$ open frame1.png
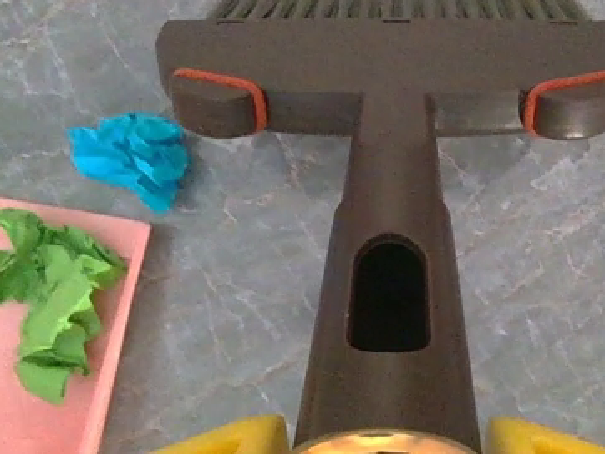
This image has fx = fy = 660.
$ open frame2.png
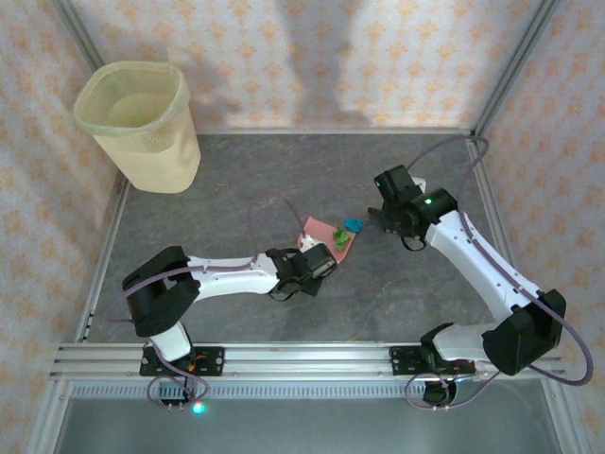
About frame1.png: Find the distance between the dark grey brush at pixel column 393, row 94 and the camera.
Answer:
16.2 cm.
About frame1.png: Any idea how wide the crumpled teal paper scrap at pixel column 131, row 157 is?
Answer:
3.3 cm.
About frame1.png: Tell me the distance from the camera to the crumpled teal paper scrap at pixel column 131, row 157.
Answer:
25.4 cm.
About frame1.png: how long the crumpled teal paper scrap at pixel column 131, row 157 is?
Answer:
4.6 cm.
